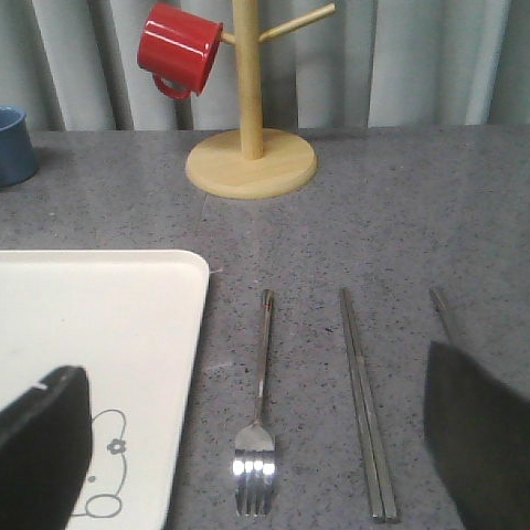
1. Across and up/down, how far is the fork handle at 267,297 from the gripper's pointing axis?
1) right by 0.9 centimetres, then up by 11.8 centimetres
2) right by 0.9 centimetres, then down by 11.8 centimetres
2) right by 0.9 centimetres, then down by 11.8 centimetres
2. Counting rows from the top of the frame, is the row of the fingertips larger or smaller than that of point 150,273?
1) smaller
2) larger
2) larger
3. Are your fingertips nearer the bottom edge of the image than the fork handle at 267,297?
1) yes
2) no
1) yes
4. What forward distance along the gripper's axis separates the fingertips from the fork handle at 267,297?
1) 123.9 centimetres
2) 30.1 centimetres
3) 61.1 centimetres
2) 30.1 centimetres
